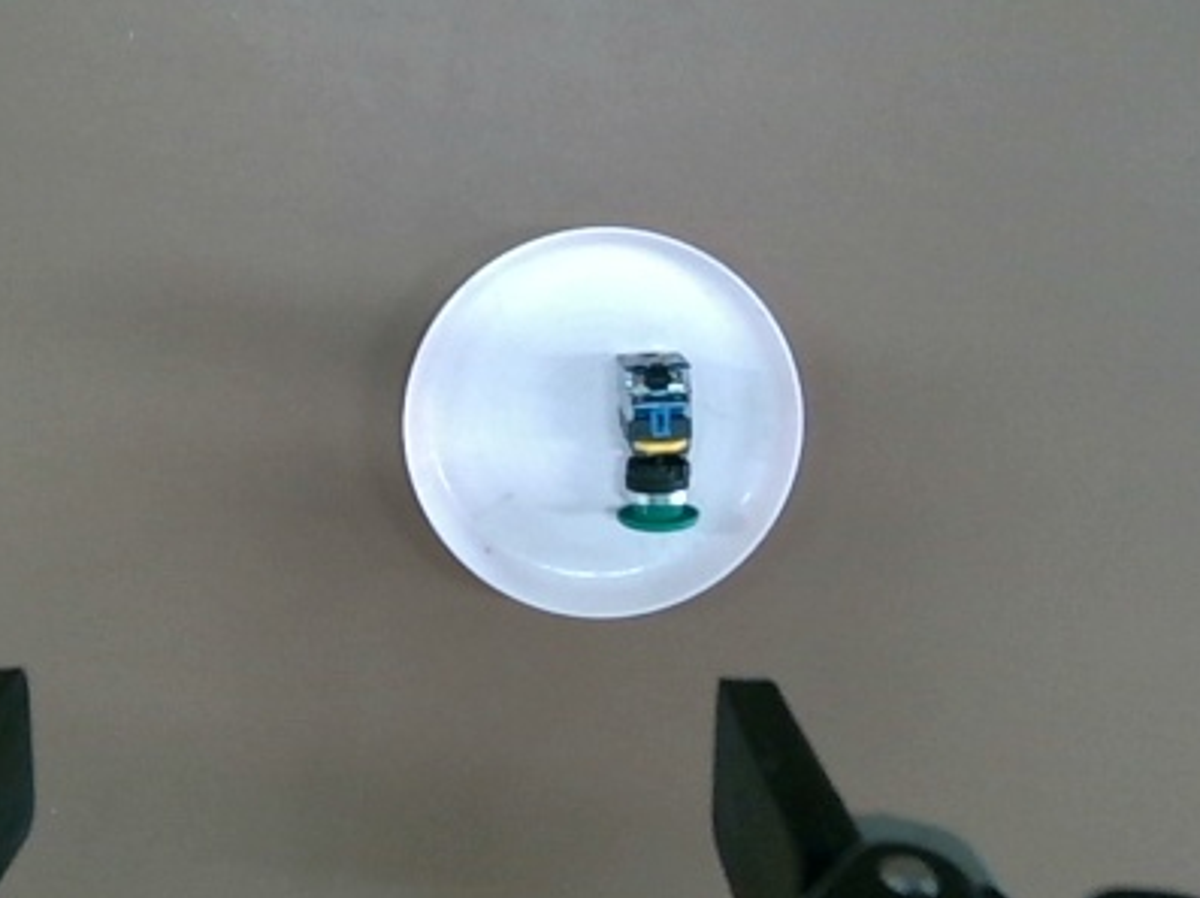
- Ignore everything else; how wide is the white plate at <518, 455>? In cm, please. Leave out the unit.
= 18.5
- Please tell me the depth of the white plate at <518, 455> as seen from the camera. In cm, please. Leave out the unit.
= 55.8
